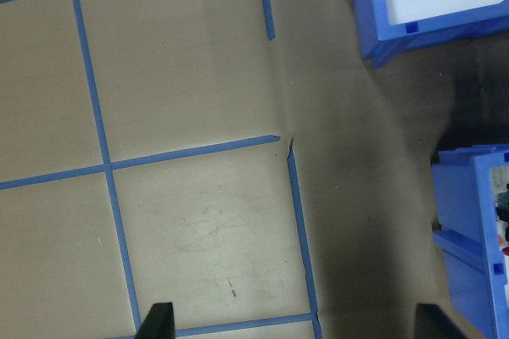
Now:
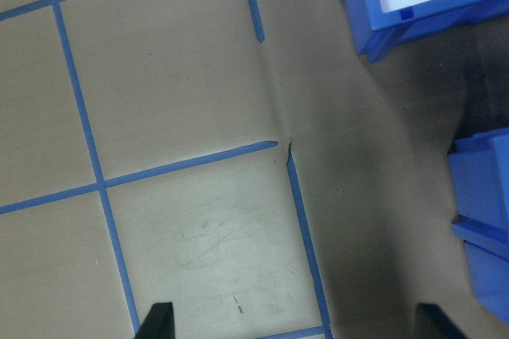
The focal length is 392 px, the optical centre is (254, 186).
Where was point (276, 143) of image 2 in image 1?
[278, 138]
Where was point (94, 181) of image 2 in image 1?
[101, 163]
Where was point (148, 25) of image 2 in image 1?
[163, 14]
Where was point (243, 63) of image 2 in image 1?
[252, 58]
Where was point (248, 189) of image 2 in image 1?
[249, 180]
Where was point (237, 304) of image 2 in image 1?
[231, 288]
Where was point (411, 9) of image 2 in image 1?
[417, 24]
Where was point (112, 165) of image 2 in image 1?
[119, 148]
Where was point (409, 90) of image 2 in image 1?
[408, 96]
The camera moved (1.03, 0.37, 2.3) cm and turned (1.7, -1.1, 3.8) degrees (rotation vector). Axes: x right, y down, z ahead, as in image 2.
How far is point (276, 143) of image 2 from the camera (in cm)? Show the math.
Same point in image 1: (278, 138)
Lens distortion: small
Corrected for the turn = (278, 138) rotated by (-1.7, 1.1, -3.8) degrees = (283, 148)
Parallax in x = 283 − 276 = 7 px, too small to triangulate
Depth ≈ 47.2 cm
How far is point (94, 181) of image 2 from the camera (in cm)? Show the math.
Same point in image 1: (101, 163)
Lens distortion: small
Corrected for the turn = (101, 163) rotated by (-1.7, 1.1, -3.8) degrees = (109, 185)
Parallax in x = 109 − 94 = 15 px
Pixels from centre = 109 − 254 = -145 px
Depth = (focal length × move right − pixels from centre × move ahead) ÷ parallax = (392 × 1.03 − (-145) × 2.3) ÷ 15 = (403.76 − (-333.5)) ÷ 15 = 737.26 ÷ 15 = 49.2 cm
